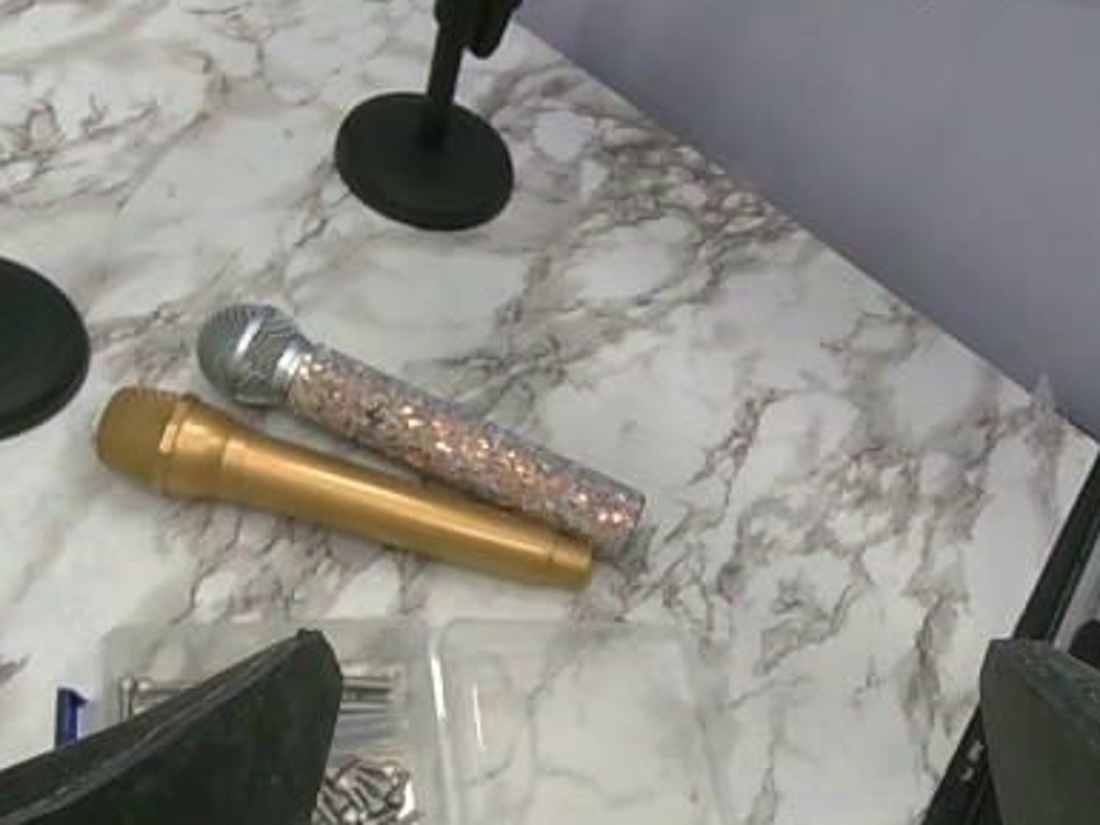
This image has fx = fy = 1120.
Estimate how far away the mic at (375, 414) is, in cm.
54.8
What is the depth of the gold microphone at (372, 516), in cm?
51.2
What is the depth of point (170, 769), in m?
0.103
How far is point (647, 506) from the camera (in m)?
0.632
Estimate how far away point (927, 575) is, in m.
0.678
